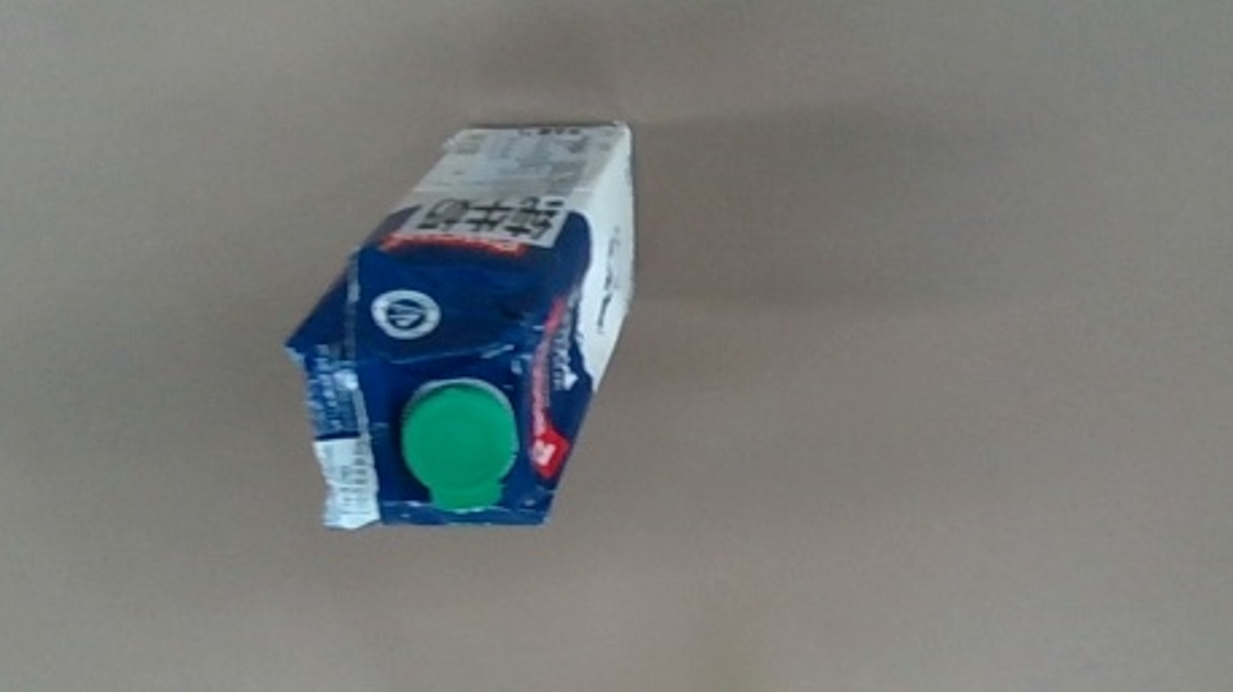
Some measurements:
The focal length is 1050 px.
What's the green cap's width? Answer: 0.032 m
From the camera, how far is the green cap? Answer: 0.291 m
